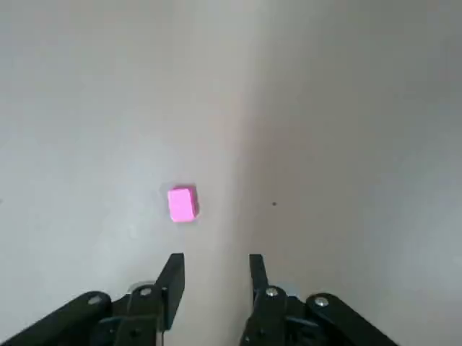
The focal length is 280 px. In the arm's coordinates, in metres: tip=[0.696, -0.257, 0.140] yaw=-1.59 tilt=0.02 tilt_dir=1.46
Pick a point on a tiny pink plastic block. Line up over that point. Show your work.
Tiny pink plastic block: at (182, 203)
Where the gripper would land: (229, 208)
Offset right in the image ≈ -0.047 m
Offset up in the image ≈ 0.008 m
Image right, in the arm's axes = (cos(yaw), sin(yaw)) = (cos(-1.59), sin(-1.59)) = (-0.019, -1.000)
Image up, in the arm's axes = (-sin(yaw), cos(yaw)) = (1.000, -0.019)
Move = offset right × image right + offset up × image up = -0.047 × (-0.019, -1.000) + 0.008 × (1.000, -0.019) = (0.009, 0.047) m
Goal = tip + move = (0.696, -0.257) + (0.009, 0.047) = (0.705, -0.210) m
Length of the move = √(0.009² + 0.047²) = 0.048 m
Lined up before the move (within 0.02 m)? 0.048 ≥ 0.02, so no
